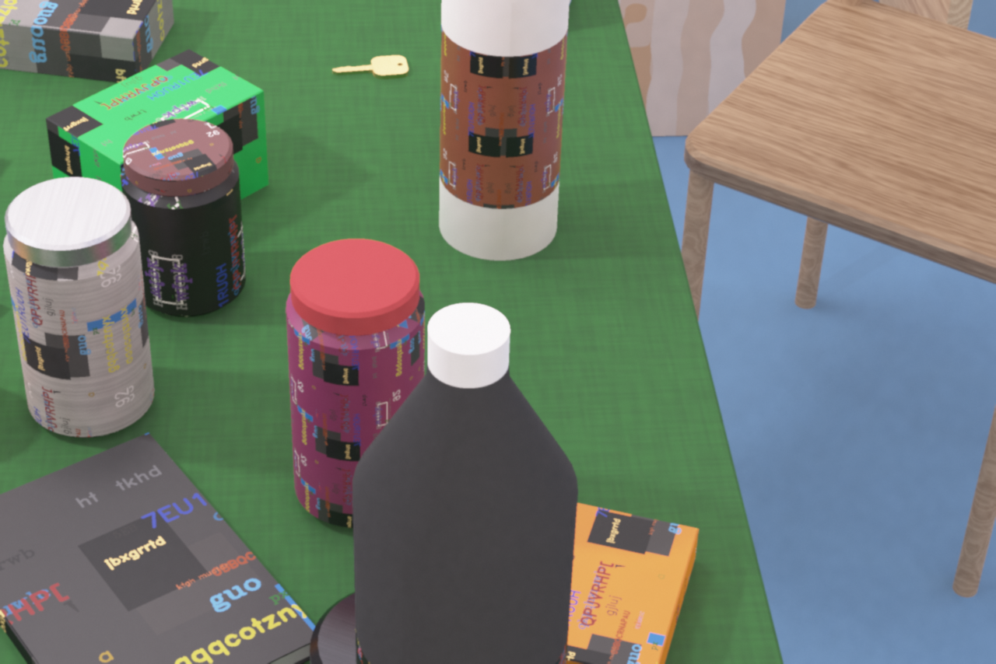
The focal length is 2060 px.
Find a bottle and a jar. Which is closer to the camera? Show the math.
Bottle: at (464, 514), depth ≈ 76.3 cm
Jar: at (186, 215), depth ≈ 119.4 cm
Compare the depths: 76.3 < 119.4
Answer: bottle
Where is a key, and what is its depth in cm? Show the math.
Location: (380, 68)
Endpoints: (332, 71), (407, 66)
Size in the image = √((407 - 332)² + (71 - 66)²) = 75 px
Physical size ≈ 5.3 cm
Distance from the camera = focal length · physical size / size in the image = 2060 · 5.3 / 75 = 145.6 cm
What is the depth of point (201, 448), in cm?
115.7
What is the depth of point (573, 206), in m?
1.349
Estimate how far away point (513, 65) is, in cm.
121.1
